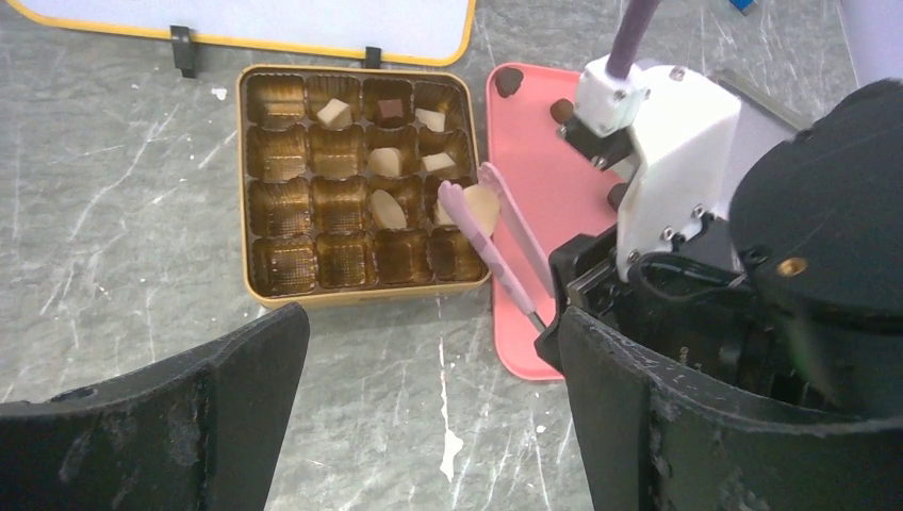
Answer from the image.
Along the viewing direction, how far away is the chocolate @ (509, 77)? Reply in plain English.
Looks like 44.9 centimetres.
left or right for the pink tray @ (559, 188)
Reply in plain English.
From what I can see, right.
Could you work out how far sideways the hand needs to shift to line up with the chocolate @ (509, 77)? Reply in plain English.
It's 6.1 centimetres right.
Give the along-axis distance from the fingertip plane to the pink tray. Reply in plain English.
The pink tray: 25.9 centimetres.
